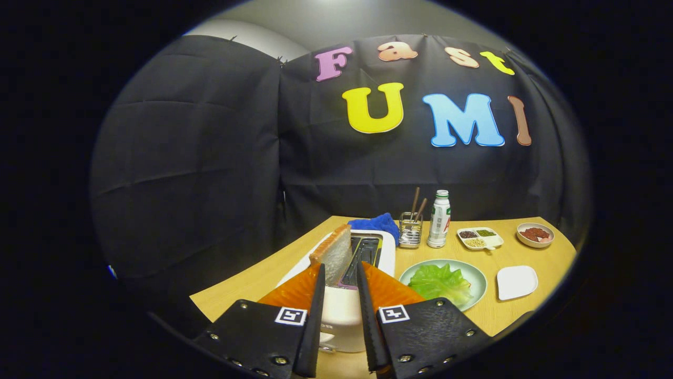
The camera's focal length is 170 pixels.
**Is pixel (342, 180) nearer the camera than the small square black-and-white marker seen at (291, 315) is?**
no

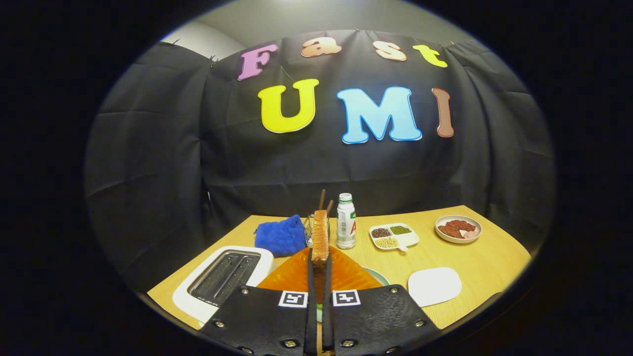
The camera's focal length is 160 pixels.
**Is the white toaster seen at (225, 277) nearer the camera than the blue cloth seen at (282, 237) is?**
yes

